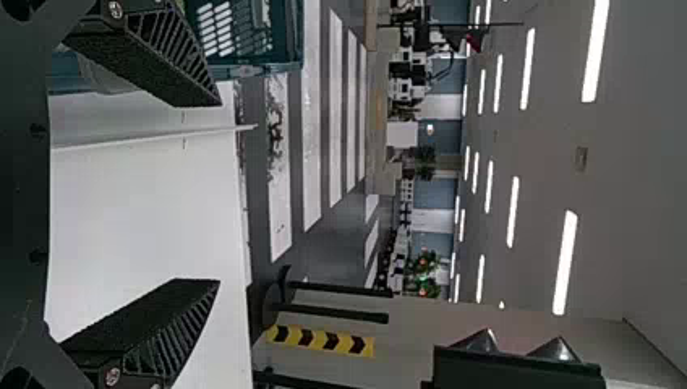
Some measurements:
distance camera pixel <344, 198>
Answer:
Maybe 4968 mm.
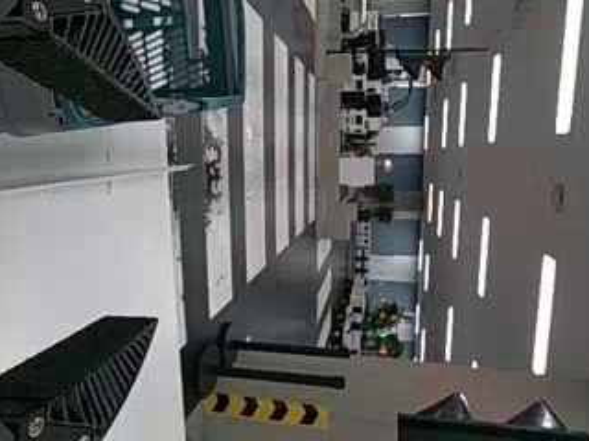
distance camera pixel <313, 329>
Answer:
Maybe 6934 mm.
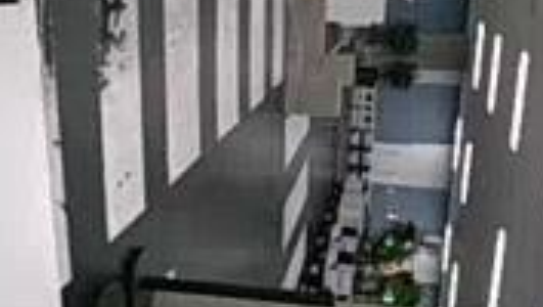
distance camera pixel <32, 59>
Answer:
Maybe 607 mm.
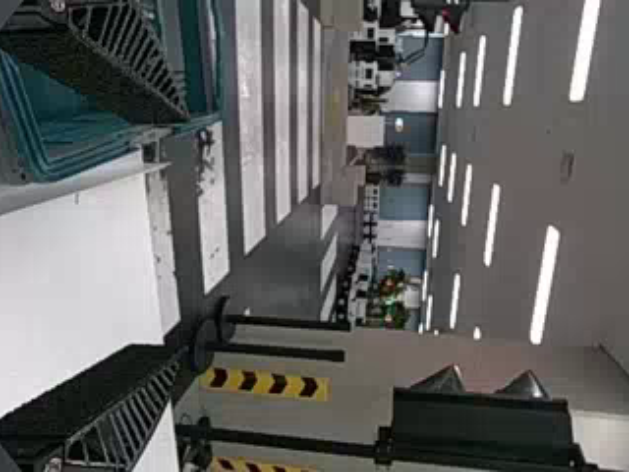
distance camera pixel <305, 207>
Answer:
Maybe 5565 mm.
